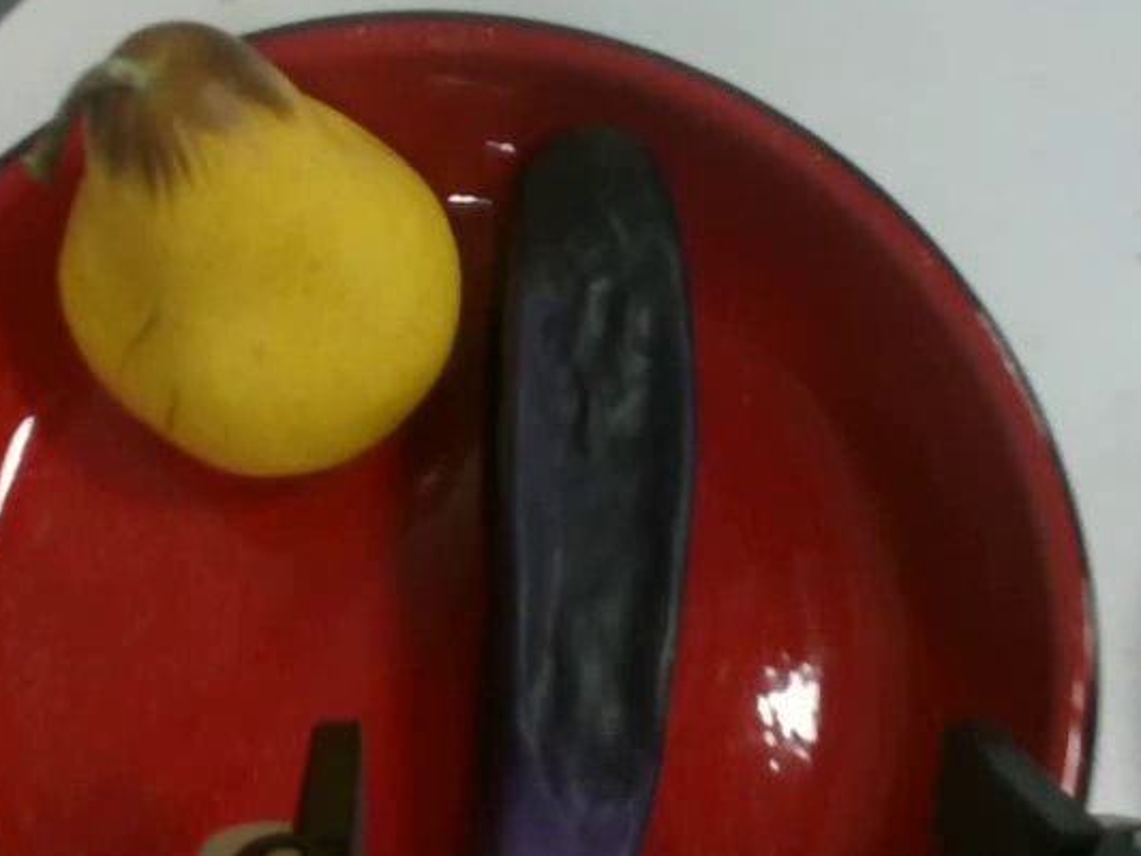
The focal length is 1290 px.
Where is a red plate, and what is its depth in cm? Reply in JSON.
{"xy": [101, 621], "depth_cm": 26.3}
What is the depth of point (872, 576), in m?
0.27
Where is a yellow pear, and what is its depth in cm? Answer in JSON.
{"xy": [262, 279], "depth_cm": 22.5}
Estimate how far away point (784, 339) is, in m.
0.28
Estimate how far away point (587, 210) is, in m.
0.25
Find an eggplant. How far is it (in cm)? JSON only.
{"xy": [594, 471], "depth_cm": 23.2}
